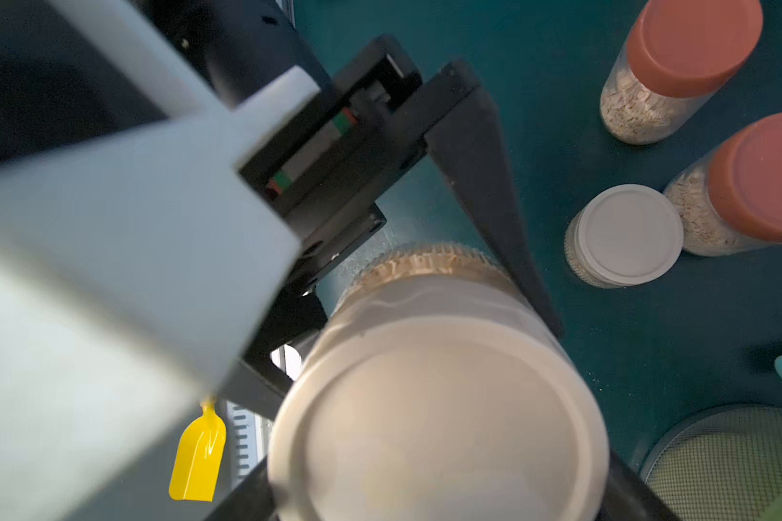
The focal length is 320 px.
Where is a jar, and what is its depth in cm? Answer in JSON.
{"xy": [692, 41], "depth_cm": 23.8}
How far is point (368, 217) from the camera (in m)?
0.132
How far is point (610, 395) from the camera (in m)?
0.329
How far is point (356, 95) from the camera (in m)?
0.080
